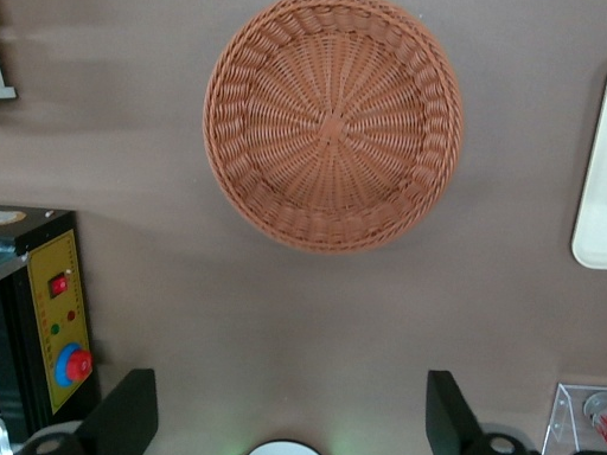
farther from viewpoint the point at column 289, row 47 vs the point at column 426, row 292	point at column 426, row 292
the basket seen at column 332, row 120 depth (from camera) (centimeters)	55.3
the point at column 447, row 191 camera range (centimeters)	57.8
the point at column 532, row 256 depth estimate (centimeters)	59.1
